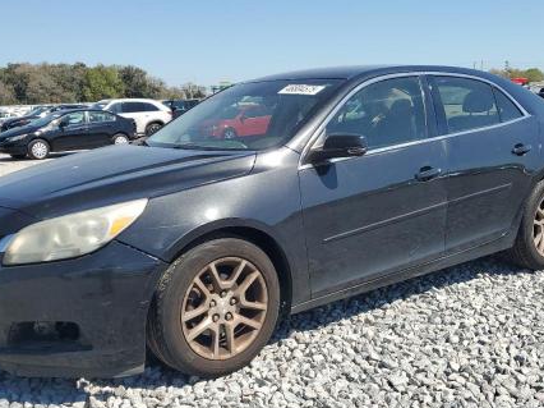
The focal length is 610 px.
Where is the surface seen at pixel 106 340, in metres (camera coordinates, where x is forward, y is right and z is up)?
(2.90, -0.78, -0.65)

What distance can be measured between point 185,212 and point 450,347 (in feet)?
5.60

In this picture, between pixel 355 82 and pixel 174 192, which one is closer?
pixel 174 192

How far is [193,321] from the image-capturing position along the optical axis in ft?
10.3

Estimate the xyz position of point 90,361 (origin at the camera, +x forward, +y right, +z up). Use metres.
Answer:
(2.91, -0.87, -0.75)

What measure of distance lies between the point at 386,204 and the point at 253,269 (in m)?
0.97

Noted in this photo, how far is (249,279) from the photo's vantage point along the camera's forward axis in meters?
3.23

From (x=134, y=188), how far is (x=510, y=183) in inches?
108

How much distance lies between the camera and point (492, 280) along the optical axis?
181 inches

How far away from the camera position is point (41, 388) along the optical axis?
320 cm

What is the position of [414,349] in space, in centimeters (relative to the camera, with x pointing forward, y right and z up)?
(346, 82, -83)

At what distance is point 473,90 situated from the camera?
14.7 feet

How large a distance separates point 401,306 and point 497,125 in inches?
59.5

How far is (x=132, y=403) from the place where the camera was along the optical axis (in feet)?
9.89

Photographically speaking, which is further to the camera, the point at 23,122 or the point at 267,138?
the point at 23,122

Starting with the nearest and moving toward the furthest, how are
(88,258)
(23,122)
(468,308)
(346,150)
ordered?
(88,258) < (346,150) < (468,308) < (23,122)

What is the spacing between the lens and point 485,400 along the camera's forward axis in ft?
9.45

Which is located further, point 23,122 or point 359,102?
point 23,122

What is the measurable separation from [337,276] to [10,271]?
175cm

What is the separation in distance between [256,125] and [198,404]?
5.62 ft

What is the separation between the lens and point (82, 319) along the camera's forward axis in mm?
2873

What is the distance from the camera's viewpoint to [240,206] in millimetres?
3179

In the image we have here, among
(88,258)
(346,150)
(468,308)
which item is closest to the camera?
(88,258)
